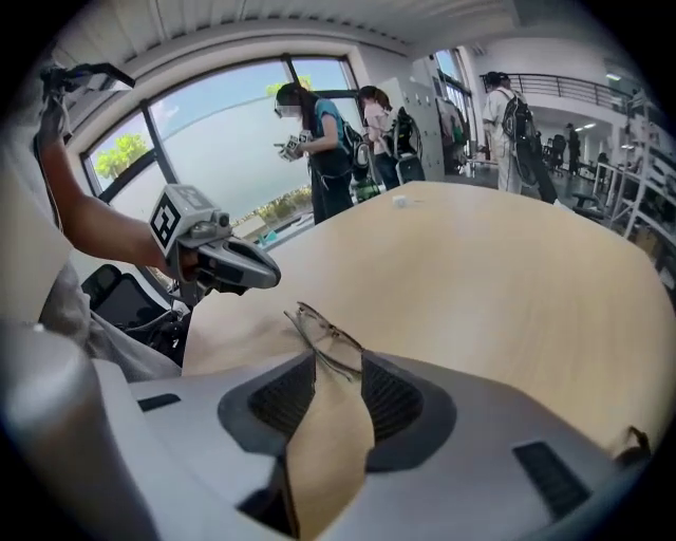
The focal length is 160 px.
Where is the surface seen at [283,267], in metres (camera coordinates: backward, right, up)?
(-0.335, -0.121, 0.004)

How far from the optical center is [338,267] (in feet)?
0.917

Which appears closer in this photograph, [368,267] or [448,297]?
[448,297]

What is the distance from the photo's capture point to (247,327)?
22.7 centimetres

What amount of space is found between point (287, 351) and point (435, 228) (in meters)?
0.331

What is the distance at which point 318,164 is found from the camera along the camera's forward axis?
33.90 inches

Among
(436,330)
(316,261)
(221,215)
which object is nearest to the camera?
(436,330)

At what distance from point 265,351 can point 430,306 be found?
214mm

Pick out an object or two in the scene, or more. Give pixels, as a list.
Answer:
- glasses (320, 333)

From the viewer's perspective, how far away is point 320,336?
18.3 cm

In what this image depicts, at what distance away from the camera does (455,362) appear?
0.379 feet

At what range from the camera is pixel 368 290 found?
0.723 ft

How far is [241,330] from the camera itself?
0.739ft

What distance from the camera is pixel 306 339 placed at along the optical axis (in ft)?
0.605

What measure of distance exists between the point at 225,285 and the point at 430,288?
0.928 ft

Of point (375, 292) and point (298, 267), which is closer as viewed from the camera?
point (375, 292)

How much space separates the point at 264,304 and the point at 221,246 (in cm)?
12.1

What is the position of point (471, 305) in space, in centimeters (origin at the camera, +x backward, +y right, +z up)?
(-15.1, 15.3, -4.2)
